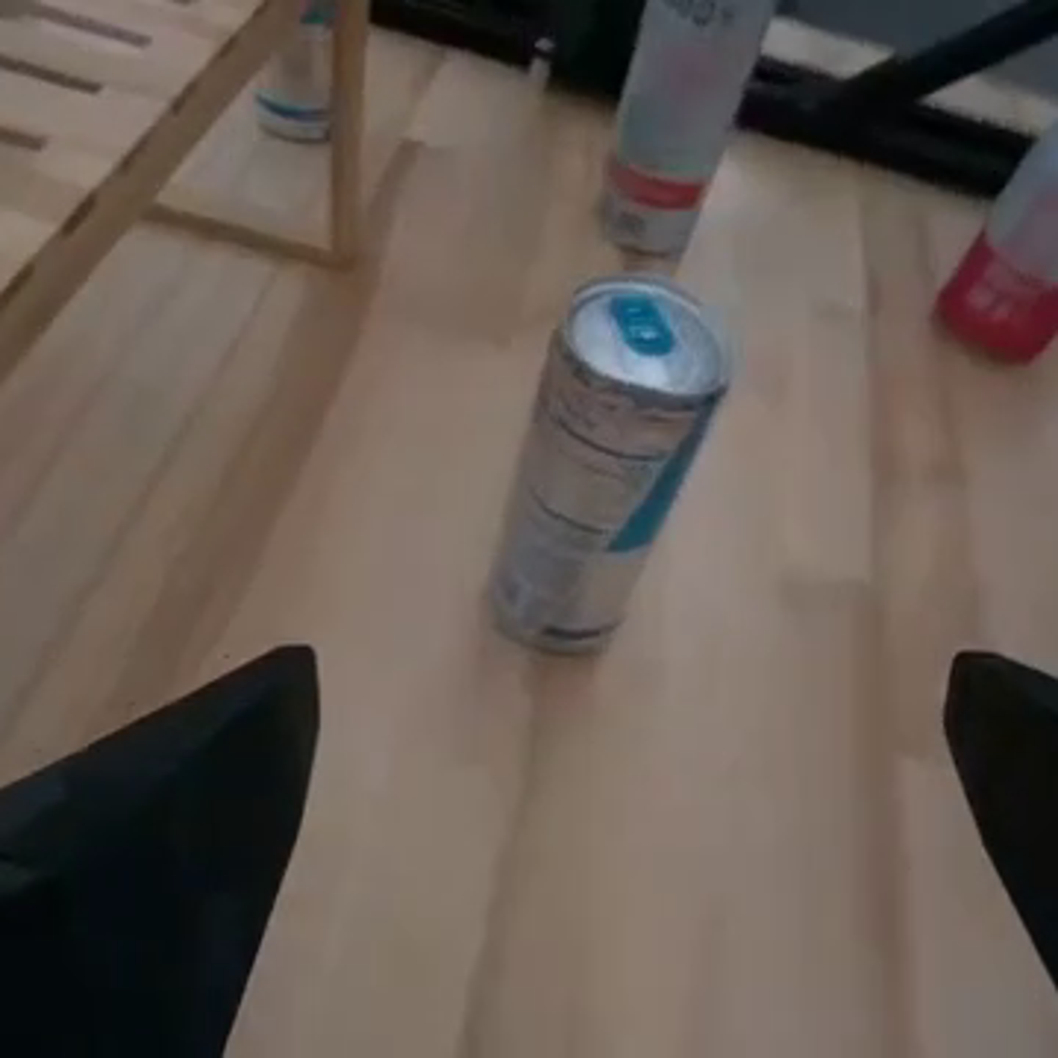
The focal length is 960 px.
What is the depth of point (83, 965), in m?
0.061
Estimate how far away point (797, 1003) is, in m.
0.295
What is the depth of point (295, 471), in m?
0.380
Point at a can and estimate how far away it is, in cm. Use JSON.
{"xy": [653, 171], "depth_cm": 47.6}
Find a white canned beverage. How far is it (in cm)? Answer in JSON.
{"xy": [639, 362], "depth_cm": 25.8}
